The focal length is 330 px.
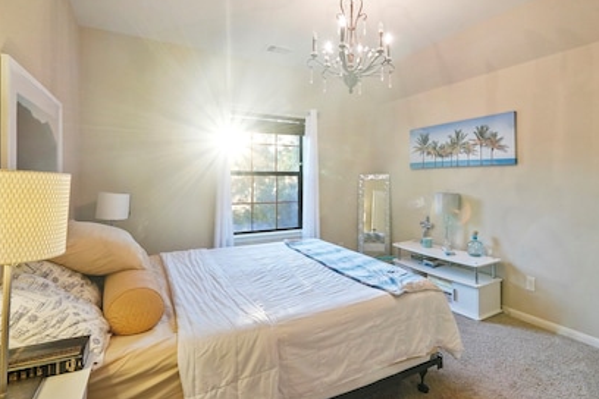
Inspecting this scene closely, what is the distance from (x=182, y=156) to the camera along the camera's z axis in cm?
380

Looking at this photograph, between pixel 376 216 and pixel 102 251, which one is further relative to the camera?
pixel 376 216

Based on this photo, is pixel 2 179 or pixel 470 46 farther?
pixel 470 46

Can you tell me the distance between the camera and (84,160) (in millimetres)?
3445

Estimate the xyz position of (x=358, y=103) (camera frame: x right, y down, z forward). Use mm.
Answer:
(905, -1390, 4509)

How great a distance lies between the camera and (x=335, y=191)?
4.53m

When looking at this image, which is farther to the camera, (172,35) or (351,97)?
(351,97)

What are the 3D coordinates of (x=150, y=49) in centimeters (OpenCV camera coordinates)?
(-147, -157, 356)

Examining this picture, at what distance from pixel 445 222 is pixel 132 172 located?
11.2 ft

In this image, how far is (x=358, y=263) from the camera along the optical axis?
8.37 ft

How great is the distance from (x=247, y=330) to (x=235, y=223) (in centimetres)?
265

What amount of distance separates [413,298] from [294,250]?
1.49 m

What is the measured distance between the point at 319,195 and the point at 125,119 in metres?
2.30

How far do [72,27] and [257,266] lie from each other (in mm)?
2536

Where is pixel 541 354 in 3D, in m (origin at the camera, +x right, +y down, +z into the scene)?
(1.89, 1.19, 2.33)

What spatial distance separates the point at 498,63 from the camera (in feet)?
9.33

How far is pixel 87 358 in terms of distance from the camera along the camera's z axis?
1.35 m

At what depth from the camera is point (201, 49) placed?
367 centimetres

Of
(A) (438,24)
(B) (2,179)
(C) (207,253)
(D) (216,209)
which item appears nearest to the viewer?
(B) (2,179)

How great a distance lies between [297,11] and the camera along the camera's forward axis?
264 centimetres

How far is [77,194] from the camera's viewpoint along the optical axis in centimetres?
337

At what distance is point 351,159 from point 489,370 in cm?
304

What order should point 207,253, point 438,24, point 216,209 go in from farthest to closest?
point 216,209, point 207,253, point 438,24
